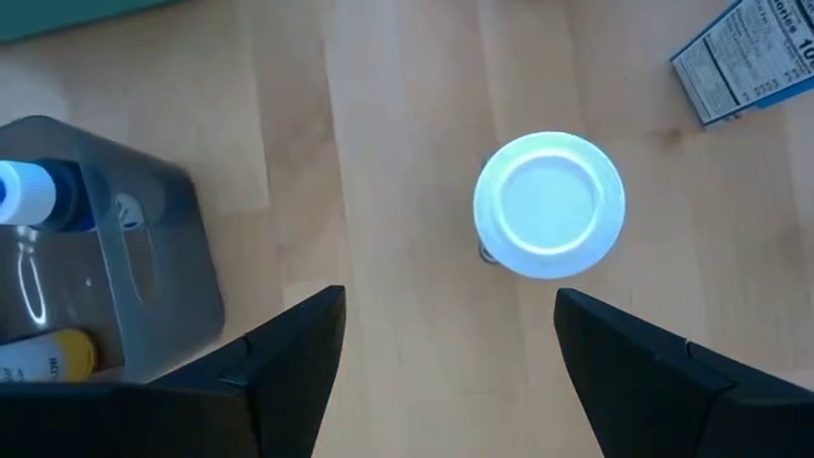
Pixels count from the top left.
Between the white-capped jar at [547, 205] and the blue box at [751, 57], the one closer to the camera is the white-capped jar.
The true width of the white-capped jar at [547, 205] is 0.04m.
